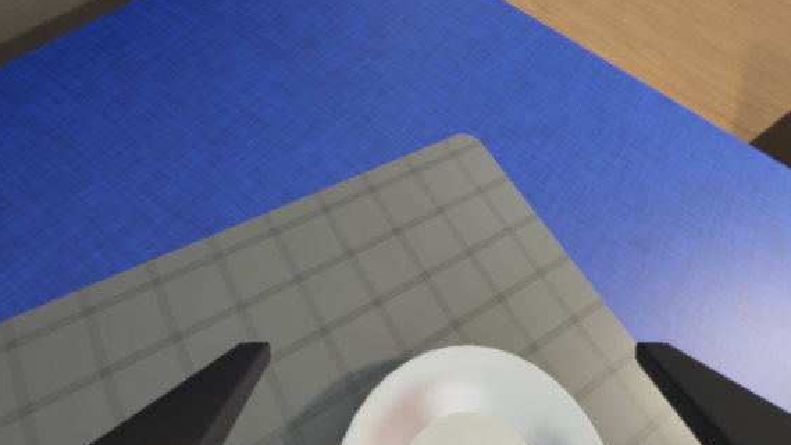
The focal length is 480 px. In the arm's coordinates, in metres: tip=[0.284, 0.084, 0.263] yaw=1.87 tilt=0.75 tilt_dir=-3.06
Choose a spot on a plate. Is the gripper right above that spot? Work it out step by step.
Plate: pixel (471, 438)
Where the gripper would land, going straight down: (362, 435)
Gap right in the picture ~ 0.067 m
Gap up in the picture ~ 0.000 m
Picture right, in the arm's axes = (cos(yaw), sin(yaw)) = (cos(1.87), sin(1.87)) = (-0.295, 0.956)
Picture up, in the arm's axes = (-sin(yaw), cos(yaw)) = (-0.956, -0.295)
Move = gap right * picture right + gap up * picture up = 0.067 * (-0.295, 0.956) + 0.000 * (-0.956, -0.295) = (-0.020, 0.064) m
New position = tip + move = (0.284, 0.084) + (-0.020, 0.064) = (0.264, 0.148) m
Length of the move = sqrt((-0.020)**2 + 0.064**2) = 0.067 m
Lined up (within 0.02 m)? 0.067 >= 0.02, so no
